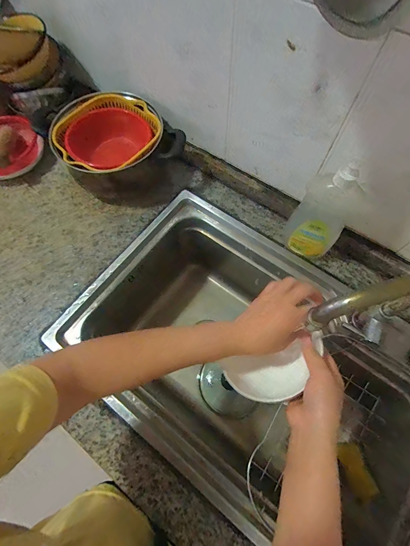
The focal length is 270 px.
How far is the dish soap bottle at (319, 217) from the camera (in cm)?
47.7
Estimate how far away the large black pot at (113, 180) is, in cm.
62.5
